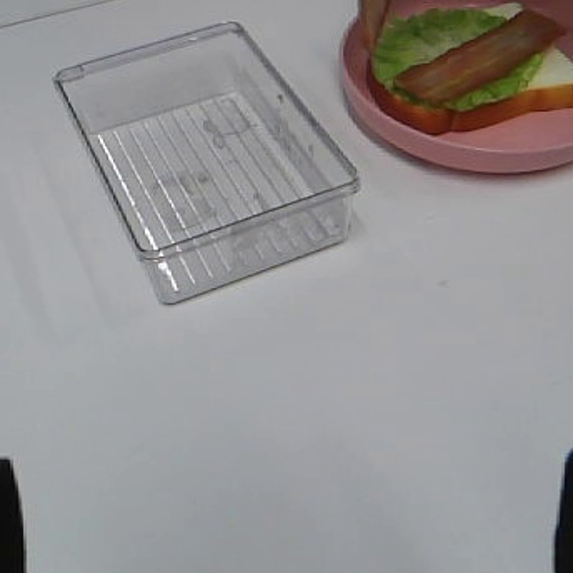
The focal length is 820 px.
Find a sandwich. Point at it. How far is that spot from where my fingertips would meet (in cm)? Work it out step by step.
Where the fingertips would meet: at (286, 511), depth: about 12.1 cm
Sandwich: at (465, 69), depth: about 55.4 cm
Ahead = object depth - fingertip depth = 55.4 - 12.1 = 43.3 cm
Right of the fingertips: about 12.0 cm
Down from the fingertips: about -18.4 cm
Straight-line distance = sqrt(ahead^2 + right^2 + down^2) = sqrt(43.3^2 + 12.0^2 + (-18.4)^2) = 48.6 cm
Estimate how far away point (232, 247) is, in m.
0.46
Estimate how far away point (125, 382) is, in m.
0.44
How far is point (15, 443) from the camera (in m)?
0.41
